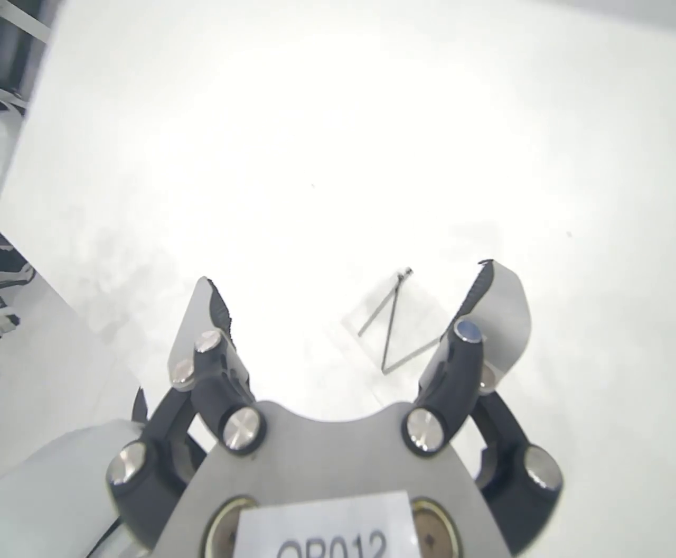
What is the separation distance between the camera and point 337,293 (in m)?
0.254

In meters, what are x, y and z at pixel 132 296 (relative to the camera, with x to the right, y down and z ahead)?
(-0.305, 0.045, 0.340)

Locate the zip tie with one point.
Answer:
(390, 328)

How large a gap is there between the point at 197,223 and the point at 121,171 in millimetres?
162

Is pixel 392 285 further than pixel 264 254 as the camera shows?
No

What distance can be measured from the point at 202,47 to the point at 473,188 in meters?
0.368

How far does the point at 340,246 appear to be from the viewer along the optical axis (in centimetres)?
25.2

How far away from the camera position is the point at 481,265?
215 millimetres

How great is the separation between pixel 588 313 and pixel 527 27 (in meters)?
0.240

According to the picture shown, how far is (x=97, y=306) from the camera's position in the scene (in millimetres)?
361

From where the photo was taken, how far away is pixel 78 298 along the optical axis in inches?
14.68

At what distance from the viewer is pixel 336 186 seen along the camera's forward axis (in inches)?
9.90

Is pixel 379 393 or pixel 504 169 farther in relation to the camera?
pixel 379 393

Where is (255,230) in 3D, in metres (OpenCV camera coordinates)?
(-0.102, -0.042, 0.281)

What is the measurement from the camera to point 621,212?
0.185 m

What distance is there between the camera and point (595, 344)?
19.3 cm

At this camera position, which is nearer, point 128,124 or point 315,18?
point 315,18

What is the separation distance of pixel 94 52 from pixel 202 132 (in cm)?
25.3

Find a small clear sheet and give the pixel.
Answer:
[417, 306]
